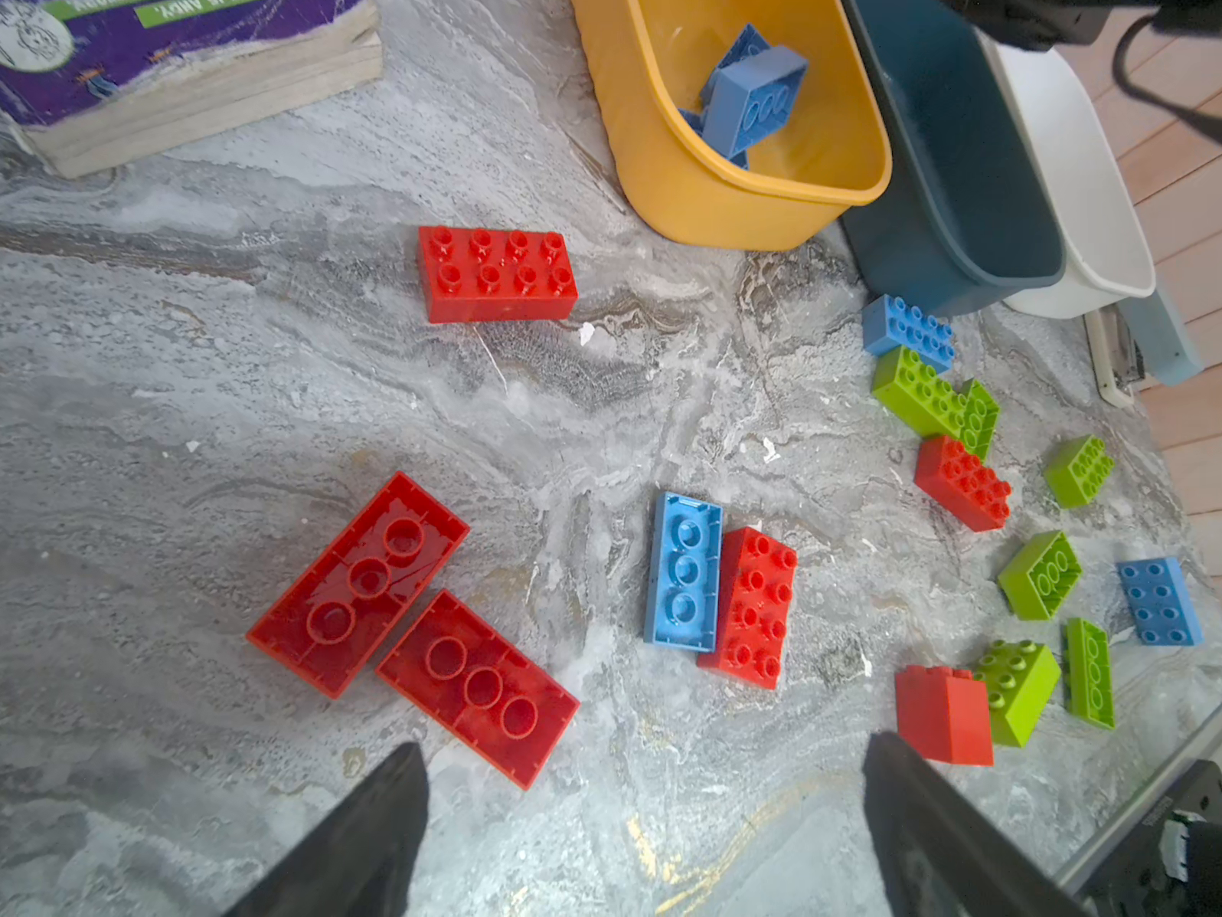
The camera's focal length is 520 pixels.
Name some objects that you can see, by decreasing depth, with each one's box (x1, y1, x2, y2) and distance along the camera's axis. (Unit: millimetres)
white plastic bin: [980, 38, 1155, 319]; 488 mm
blue toy brick: [1118, 558, 1204, 646]; 411 mm
green toy brick: [1045, 436, 1115, 508]; 400 mm
green toy brick: [960, 379, 1000, 461]; 379 mm
green toy brick: [1067, 618, 1116, 730]; 349 mm
green toy brick: [998, 531, 1082, 621]; 345 mm
blue toy brick: [862, 295, 956, 375]; 340 mm
blue toy brick: [700, 23, 771, 108]; 338 mm
green toy brick: [873, 347, 968, 440]; 333 mm
red toy brick: [915, 435, 1012, 532]; 330 mm
green toy brick: [973, 640, 1061, 748]; 295 mm
blue toy brick: [701, 46, 808, 159]; 270 mm
red toy brick: [896, 666, 994, 766]; 262 mm
red toy brick: [698, 529, 798, 690]; 242 mm
blue toy brick: [644, 492, 723, 653]; 237 mm
red toy brick: [419, 226, 578, 323]; 218 mm
red toy brick: [377, 590, 580, 790]; 179 mm
red toy brick: [247, 472, 469, 699]; 164 mm

